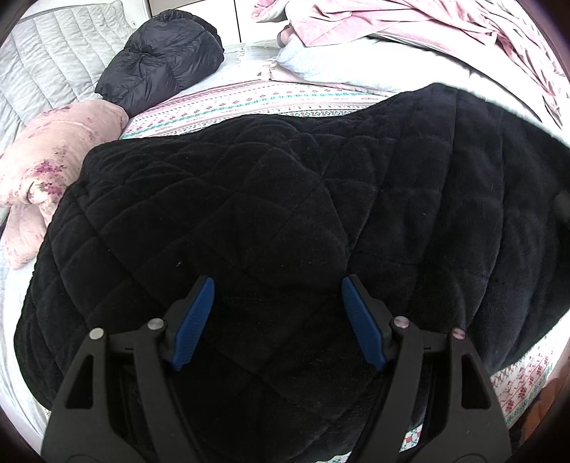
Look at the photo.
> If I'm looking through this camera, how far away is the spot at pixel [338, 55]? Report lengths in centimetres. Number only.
30.9
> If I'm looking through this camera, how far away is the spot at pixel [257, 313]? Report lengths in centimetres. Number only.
11.0
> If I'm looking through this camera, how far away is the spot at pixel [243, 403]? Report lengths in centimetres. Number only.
8.6
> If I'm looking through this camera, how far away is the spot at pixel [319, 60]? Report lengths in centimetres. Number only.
32.2
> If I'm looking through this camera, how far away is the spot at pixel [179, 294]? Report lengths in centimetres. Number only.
11.1
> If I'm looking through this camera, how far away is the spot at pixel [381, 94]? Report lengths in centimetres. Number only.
36.1
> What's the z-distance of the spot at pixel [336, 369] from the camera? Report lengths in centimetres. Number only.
9.2
